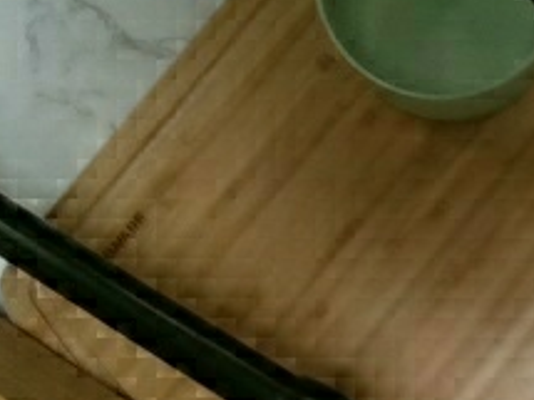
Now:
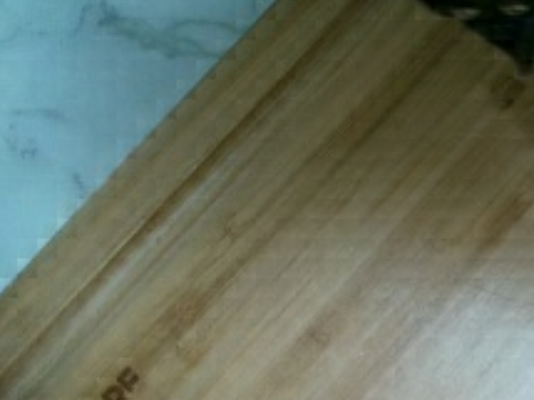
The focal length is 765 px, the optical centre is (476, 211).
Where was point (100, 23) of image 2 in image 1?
[121, 43]
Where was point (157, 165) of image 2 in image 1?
[149, 111]
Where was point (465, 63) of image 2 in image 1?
[304, 49]
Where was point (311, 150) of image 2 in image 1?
[226, 99]
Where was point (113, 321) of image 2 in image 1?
[130, 190]
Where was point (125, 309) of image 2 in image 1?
[136, 183]
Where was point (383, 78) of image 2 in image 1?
[262, 59]
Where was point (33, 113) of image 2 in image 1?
[89, 93]
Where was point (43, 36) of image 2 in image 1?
[92, 52]
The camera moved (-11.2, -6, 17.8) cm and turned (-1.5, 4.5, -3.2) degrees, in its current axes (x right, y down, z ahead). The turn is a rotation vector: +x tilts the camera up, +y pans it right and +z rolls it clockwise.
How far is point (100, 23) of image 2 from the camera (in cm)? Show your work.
Match in image 1: (121, 43)
Lens distortion: small
With the camera's turn undone = (121, 43) rotated by (1.5, -4.5, 3.2) degrees = (54, -8)
Parallax in x = 54 - 100 = -46 px
Pixels from centre = 54 - 476 = -422 px
Depth = (focal length · move right - pixels from centre · move ahead) / parallax = (765 · (-11.2) - (-422) · 17.8) / (-46) = (-8568 - (-7511.6)) / (-46) = -1056.4 / (-46) = 23.0 cm
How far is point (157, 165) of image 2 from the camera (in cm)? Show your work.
Match in image 1: (149, 111)
Lens distortion: small
With the camera's turn undone = (149, 111) rotated by (1.5, -4.5, 3.2) degrees = (81, 66)
Parallax in y = 66 - 165 = -99 px
Pixels from centre = 66 - 211 = -145 px
Depth = (focal length · move down - pixels from centre · move ahead) / parallax = (765 · (-6) - (-145) · 17.8) / (-99) = (-4590 - (-2581)) / (-99) = -2009 / (-99) = 20.3 cm
